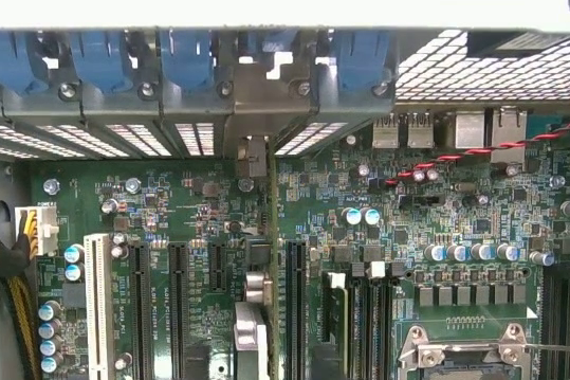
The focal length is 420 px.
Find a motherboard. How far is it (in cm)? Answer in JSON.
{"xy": [417, 273], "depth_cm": 22.5}
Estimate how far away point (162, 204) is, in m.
0.217
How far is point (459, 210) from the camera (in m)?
0.224
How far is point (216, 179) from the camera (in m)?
0.217
